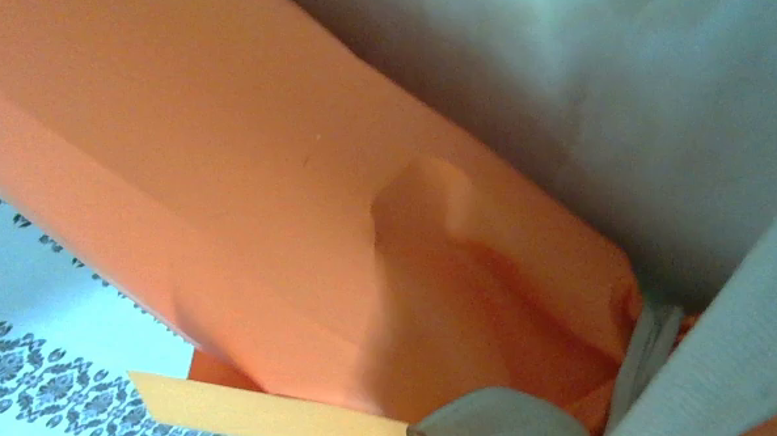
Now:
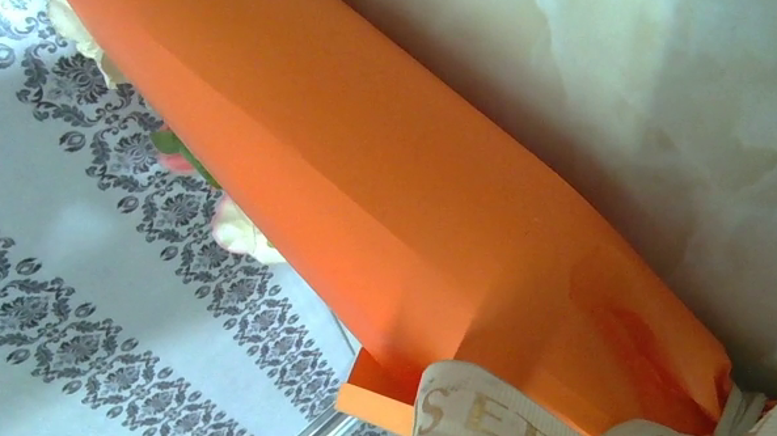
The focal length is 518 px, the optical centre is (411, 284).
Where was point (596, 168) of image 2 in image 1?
[454, 17]
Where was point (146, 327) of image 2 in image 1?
[17, 308]
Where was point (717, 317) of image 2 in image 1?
[629, 210]
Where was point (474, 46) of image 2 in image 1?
out of view
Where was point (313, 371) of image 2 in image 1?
hidden
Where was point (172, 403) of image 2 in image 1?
[74, 386]
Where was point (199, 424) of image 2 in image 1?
[114, 404]
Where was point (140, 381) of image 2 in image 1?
[27, 368]
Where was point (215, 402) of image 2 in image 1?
[128, 378]
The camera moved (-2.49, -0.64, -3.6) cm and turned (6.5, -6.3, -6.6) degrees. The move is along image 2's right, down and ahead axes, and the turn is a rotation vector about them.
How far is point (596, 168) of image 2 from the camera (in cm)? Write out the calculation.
Same point in image 1: (454, 17)
Lens distortion: small
Corrected for the turn = (454, 17) rotated by (-6.5, 6.3, 6.6) degrees = (535, 93)
Parallax in y = 93 − 168 = -75 px
Pixels from centre = 93 − 284 = -191 px
Depth = (focal length × move down − pixels from centre × move ahead) ÷ parallax = (518 × (-0.64) − (-191) × (-3.6)) ÷ (-75) = (-331.52 − 687.6) ÷ (-75) = -1019.12 ÷ (-75) = 13.6 cm
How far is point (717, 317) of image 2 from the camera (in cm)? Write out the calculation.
Same point in image 1: (629, 210)
Lens distortion: small
Corrected for the turn = (629, 210) rotated by (-6.5, 6.3, 6.6) degrees = (702, 297)
Parallax in y = 297 − 317 = -20 px
Pixels from centre = 297 − 284 = 13 px
Depth = (focal length × move down − pixels from centre × move ahead) ÷ parallax = (518 × (-0.64) − 13 × (-3.6)) ÷ (-20) = (-331.52 − (-46.8)) ÷ (-20) = -284.72 ÷ (-20) = 14.2 cm
